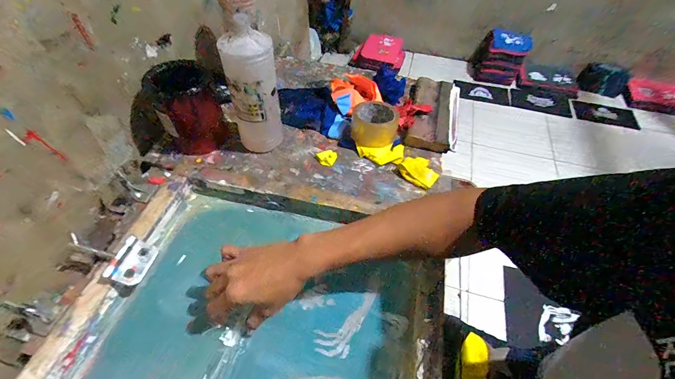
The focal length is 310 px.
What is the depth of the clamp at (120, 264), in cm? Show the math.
Edge pixels: (70, 234), (150, 266)
Real size ≈ 12.0 cm
Apparent size = √((150 - 70)² + (266 - 234)²) = 86 px
Depth = focal length · real size / apparent size = 310 · 12.0 / 86 = 43.3 cm
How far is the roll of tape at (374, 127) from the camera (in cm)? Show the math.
Edge pixels: (350, 124), (398, 124)
Real size ≈ 9.8 cm
Apparent size = 398 - 350 = 48 px
Depth = focal length · real size / apparent size = 310 · 9.8 / 48 = 63.3 cm
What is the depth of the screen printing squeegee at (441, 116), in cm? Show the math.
Edge pixels: (440, 81), (430, 151)
Real size ≈ 15.9 cm
Apparent size = √((440 - 430)² + (151 - 81)²) = 71 px
Depth = focal length · real size / apparent size = 310 · 15.9 / 71 = 69.4 cm
